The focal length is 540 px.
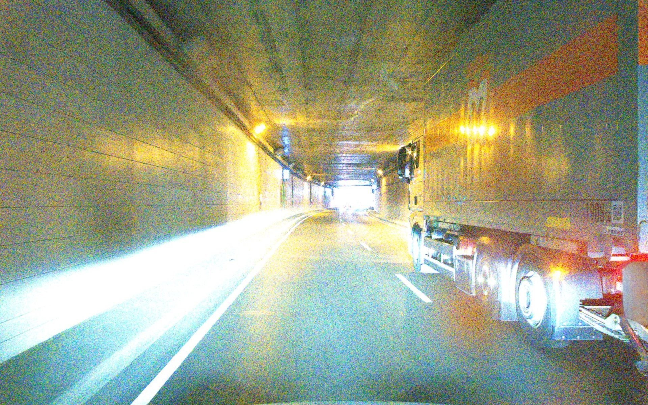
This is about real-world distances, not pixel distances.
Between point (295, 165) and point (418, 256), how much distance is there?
34.1 meters

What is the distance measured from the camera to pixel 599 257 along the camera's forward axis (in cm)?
454

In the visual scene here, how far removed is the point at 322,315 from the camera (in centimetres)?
745

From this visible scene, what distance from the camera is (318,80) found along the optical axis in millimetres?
14760

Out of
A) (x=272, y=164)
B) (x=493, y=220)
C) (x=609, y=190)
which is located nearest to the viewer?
(x=609, y=190)

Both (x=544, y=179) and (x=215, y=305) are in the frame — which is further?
(x=215, y=305)

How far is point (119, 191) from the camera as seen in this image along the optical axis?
7.02 meters

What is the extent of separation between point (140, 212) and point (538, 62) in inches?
219

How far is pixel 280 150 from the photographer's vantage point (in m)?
34.1

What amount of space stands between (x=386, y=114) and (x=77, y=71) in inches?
624

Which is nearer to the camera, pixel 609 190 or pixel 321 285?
pixel 609 190

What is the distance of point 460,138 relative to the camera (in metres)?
8.56

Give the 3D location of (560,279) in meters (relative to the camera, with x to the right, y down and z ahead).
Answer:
(2.27, 0.75, 5.34)

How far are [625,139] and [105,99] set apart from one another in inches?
218

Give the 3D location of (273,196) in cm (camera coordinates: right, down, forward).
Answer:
(-326, -15, 3183)

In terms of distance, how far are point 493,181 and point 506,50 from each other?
61.5 inches

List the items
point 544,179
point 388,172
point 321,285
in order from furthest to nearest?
point 388,172 → point 321,285 → point 544,179

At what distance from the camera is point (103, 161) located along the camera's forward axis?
6.46m

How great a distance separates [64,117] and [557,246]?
16.6ft

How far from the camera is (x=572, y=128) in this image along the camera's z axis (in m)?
4.96

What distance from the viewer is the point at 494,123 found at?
23.0 ft

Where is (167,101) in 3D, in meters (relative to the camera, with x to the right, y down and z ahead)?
(-2.77, -1.59, 9.35)

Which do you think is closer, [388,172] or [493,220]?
[493,220]
